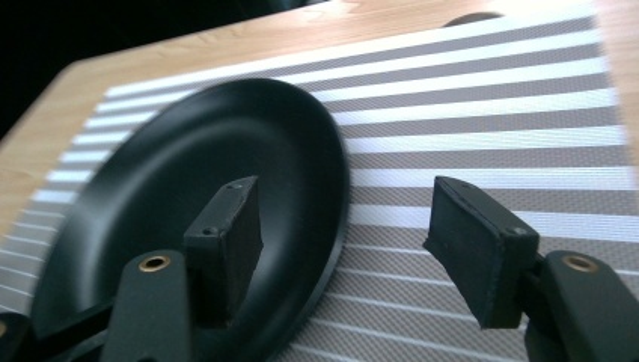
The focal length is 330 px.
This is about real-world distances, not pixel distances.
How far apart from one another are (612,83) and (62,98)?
1.799 feet

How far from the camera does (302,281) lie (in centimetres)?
15.6

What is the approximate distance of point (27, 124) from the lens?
425 mm

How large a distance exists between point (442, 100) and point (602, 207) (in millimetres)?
93

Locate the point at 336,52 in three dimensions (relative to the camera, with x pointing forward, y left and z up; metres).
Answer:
(0.252, -0.014, 0.100)

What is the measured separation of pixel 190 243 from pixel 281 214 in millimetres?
115

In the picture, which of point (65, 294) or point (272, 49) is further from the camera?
point (272, 49)

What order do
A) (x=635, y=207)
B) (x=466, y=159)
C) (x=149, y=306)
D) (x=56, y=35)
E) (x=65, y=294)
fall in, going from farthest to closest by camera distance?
(x=56, y=35) → (x=65, y=294) → (x=466, y=159) → (x=635, y=207) → (x=149, y=306)

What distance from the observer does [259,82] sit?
218mm

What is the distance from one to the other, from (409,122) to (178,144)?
0.550ft

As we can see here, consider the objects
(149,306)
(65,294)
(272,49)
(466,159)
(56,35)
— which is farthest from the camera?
(56,35)

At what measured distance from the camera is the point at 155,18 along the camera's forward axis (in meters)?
1.271

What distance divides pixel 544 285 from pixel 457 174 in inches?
4.13

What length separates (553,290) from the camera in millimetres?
61

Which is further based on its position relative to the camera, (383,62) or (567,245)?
(383,62)

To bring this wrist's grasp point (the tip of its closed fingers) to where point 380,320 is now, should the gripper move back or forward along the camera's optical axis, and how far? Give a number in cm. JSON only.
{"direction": "forward", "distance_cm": 3.0}

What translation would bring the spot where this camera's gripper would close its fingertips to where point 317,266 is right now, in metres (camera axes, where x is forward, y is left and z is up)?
(0.040, 0.009, -0.031)

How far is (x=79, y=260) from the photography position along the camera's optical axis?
0.704 feet

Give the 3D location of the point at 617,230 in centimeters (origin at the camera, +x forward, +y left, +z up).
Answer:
(12.7, -11.7, -1.9)

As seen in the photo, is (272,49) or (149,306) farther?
(272,49)

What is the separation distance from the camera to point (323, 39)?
10.50 inches

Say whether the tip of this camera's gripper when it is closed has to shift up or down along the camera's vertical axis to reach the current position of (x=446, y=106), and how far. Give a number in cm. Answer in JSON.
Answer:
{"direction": "up", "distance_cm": 5.1}

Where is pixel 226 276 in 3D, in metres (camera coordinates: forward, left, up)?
(0.072, 0.020, -0.021)

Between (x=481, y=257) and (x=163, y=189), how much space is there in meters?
0.218

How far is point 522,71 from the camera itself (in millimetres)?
179

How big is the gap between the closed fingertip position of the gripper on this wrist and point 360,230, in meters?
0.059

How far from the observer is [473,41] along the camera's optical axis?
204 millimetres
